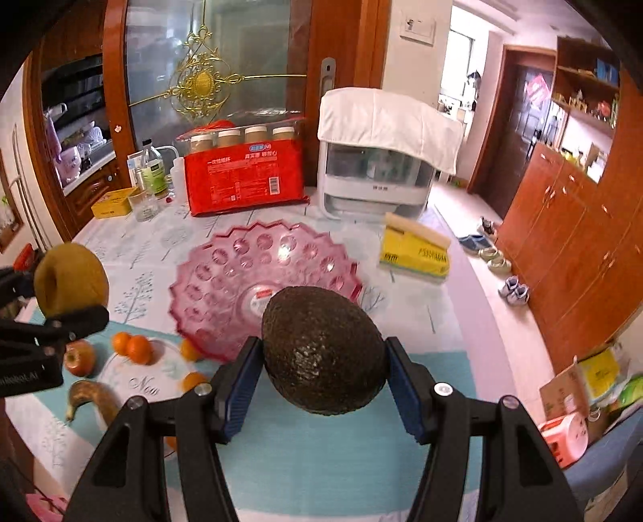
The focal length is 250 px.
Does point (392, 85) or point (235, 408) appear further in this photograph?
point (392, 85)

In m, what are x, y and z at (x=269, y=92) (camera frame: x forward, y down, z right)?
(0.529, -0.511, -0.145)

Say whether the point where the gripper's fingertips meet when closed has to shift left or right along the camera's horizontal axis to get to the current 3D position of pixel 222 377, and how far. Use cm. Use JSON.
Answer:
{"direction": "left", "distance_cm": 3.9}

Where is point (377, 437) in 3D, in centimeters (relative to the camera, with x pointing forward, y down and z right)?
(25.4, 20.2, 6.9)

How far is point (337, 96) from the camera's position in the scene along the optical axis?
1.219 feet

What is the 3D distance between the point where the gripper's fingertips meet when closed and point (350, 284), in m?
0.225

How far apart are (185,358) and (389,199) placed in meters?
0.483

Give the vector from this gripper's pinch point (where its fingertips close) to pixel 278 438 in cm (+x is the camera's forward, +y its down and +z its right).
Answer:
(11.9, 16.0, -5.5)

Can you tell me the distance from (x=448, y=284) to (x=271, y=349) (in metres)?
0.441

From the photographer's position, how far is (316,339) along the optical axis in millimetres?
91

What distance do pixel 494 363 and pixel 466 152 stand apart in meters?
3.331

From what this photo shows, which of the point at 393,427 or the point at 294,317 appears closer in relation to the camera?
the point at 294,317

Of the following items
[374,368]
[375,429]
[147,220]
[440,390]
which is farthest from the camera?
[147,220]

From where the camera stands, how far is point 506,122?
1.878 m

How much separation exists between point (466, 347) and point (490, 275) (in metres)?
1.656

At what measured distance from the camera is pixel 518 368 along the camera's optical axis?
1.040 metres

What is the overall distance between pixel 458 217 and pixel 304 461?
8.156ft

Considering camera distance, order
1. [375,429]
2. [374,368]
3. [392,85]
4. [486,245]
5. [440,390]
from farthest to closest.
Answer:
[486,245] > [392,85] > [375,429] > [374,368] > [440,390]

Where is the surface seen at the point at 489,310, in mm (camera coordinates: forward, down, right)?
(403, 68, 333)

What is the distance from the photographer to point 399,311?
39.4cm

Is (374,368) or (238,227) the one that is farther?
(238,227)

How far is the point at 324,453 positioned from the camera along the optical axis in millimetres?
238

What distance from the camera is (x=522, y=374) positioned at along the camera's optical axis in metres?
1.010

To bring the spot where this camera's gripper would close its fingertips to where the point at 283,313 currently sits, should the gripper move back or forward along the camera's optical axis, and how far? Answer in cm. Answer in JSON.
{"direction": "back", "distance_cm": 2.3}

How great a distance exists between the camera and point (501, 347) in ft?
1.131

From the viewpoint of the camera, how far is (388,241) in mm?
443

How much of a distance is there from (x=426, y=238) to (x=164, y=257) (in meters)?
0.535
